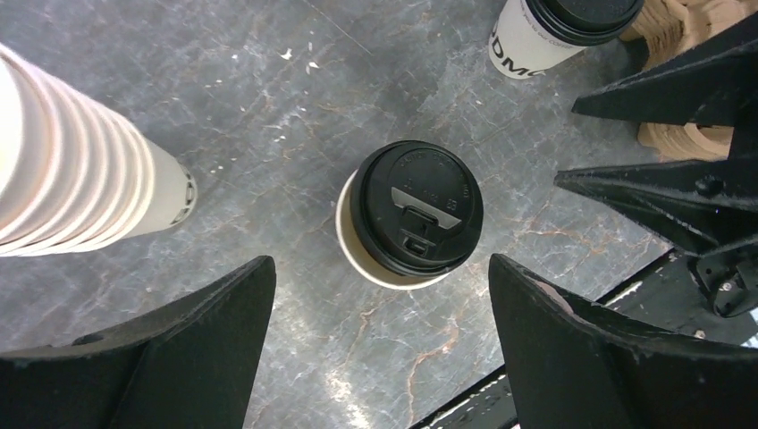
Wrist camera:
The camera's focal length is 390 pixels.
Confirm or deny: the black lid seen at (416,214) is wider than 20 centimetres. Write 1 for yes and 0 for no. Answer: 0
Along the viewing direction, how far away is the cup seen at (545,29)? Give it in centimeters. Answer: 27.0 centimetres
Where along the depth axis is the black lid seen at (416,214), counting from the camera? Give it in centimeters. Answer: 23.4 centimetres
